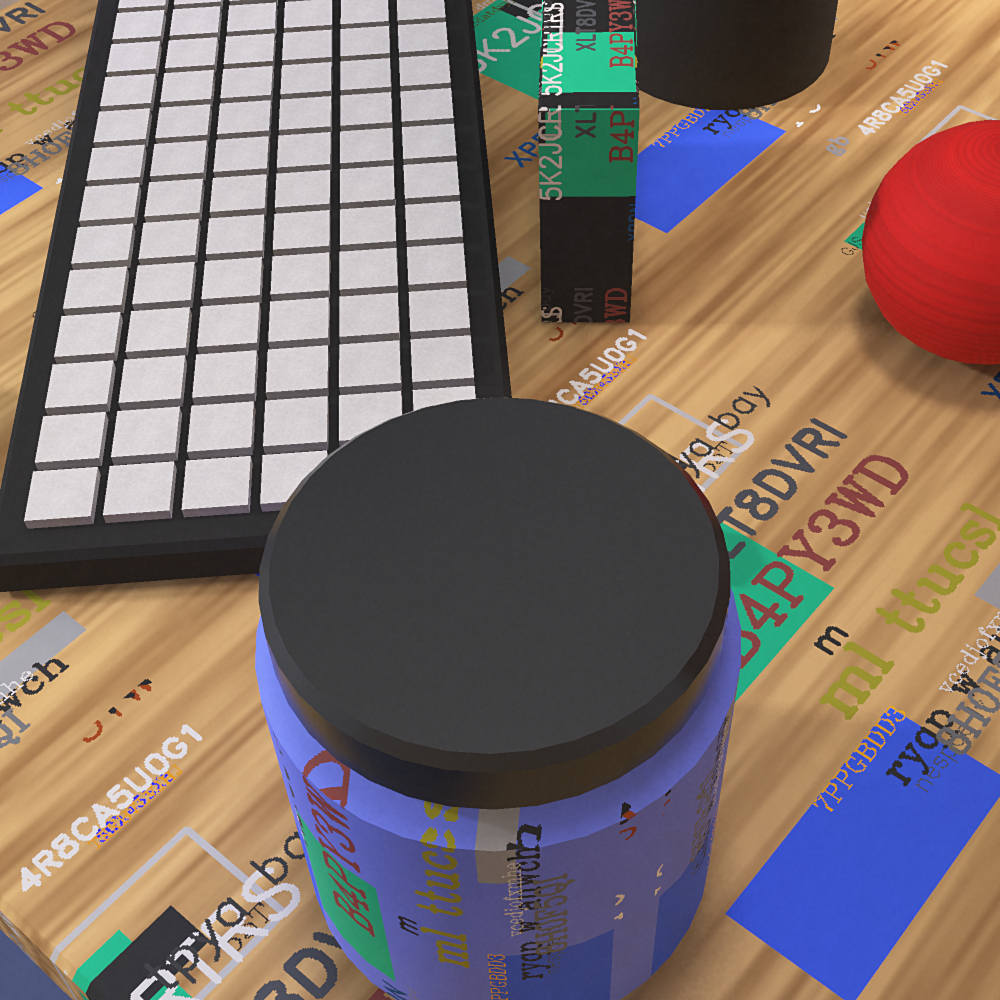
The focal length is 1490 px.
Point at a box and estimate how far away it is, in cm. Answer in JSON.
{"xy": [587, 158], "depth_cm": 37.9}
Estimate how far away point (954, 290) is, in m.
0.37
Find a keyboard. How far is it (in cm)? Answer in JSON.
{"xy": [246, 276], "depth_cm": 41.5}
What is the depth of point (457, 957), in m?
0.26
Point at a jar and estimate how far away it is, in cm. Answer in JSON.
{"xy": [501, 698], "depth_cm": 22.5}
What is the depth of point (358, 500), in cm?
25.1
